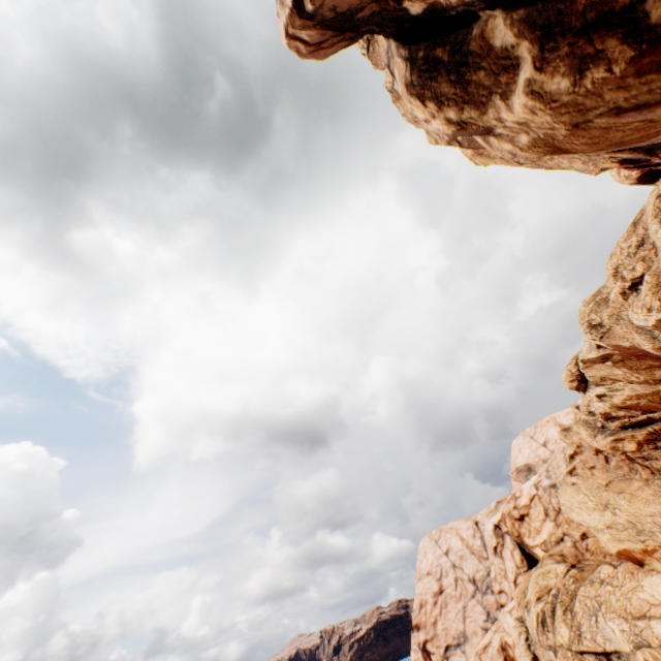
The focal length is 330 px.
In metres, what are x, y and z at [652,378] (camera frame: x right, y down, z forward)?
(27.56, 4.11, 28.31)

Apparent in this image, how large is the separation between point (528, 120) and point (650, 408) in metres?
37.7

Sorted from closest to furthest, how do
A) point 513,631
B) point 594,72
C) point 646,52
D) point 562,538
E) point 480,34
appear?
1. point 646,52
2. point 594,72
3. point 480,34
4. point 513,631
5. point 562,538

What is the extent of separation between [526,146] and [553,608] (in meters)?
58.1

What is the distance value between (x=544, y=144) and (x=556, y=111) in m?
0.75

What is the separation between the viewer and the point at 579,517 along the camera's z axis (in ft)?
143

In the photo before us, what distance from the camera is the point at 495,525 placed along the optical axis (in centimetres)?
7094

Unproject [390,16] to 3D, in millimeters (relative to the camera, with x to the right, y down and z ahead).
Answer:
(1120, -5828, 6125)

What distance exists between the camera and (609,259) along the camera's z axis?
75.4 feet

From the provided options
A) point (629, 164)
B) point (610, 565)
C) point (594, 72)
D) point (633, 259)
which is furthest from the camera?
point (610, 565)

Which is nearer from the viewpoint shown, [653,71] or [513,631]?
[653,71]

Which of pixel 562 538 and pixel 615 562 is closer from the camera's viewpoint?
pixel 615 562

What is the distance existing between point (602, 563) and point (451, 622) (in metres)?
53.8

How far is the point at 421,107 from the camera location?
6980 millimetres

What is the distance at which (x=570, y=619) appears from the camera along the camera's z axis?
39.2m

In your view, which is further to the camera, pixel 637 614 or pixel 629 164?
pixel 637 614

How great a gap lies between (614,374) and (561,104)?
36.1 meters

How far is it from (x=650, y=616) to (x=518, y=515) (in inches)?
1159

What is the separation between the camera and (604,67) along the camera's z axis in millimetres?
4281

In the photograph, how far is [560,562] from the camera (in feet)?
155

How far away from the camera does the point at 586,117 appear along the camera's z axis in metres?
4.80

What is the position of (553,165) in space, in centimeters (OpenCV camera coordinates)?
(1165, -862, 1730)

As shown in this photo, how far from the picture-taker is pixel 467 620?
7475cm
